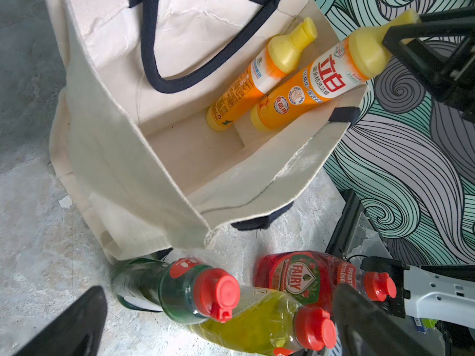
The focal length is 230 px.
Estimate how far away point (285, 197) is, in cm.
17.0
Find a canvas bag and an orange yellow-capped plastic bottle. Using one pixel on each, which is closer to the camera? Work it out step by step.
Canvas bag: at (177, 32), depth ~ 25.1 cm
Orange yellow-capped plastic bottle: at (274, 62), depth ~ 33.1 cm
Compare the depths: 25.1 < 33.1
Closer to the camera: canvas bag
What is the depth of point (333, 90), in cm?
27.8
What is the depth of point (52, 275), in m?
0.266
